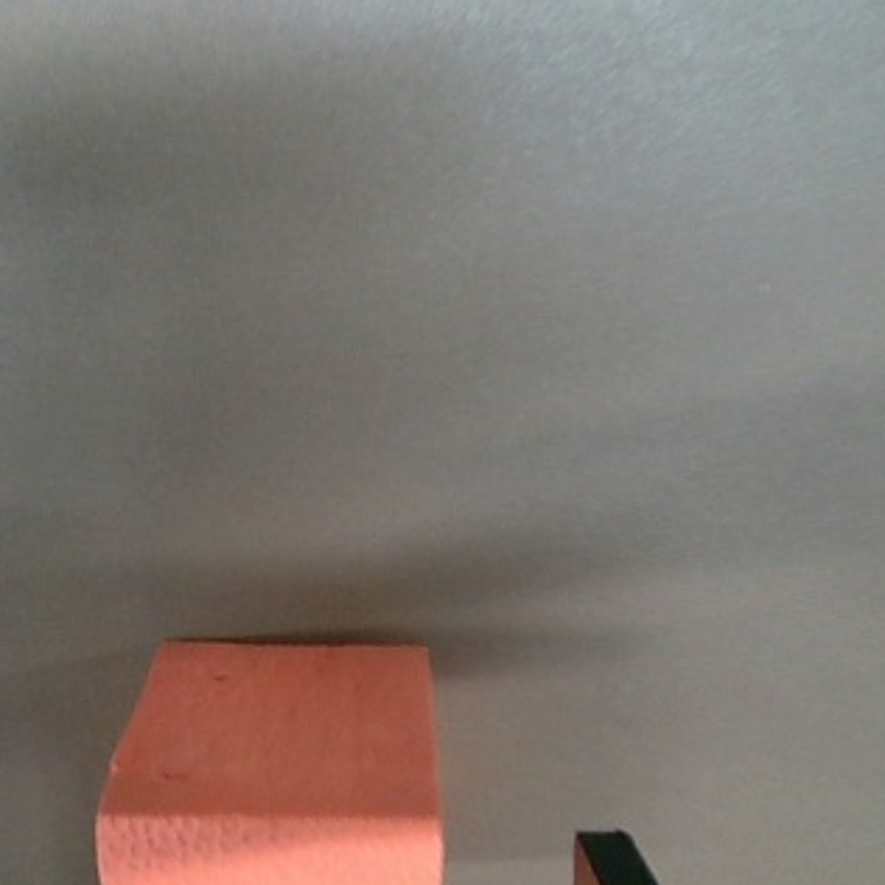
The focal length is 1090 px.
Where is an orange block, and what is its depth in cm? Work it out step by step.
Position in the image: (270, 819)
Edges: (98, 856), (439, 864)
Size in the image = √((439 - 98)² + (864 - 856)²) = 341 px
Physical size ≈ 5.7 cm
Distance from the camera = focal length × physical size / size in the image = 1090 × 5.7 / 341 = 18.2 cm
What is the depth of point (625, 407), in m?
0.222
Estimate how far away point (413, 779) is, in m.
0.190
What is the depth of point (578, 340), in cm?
21.8
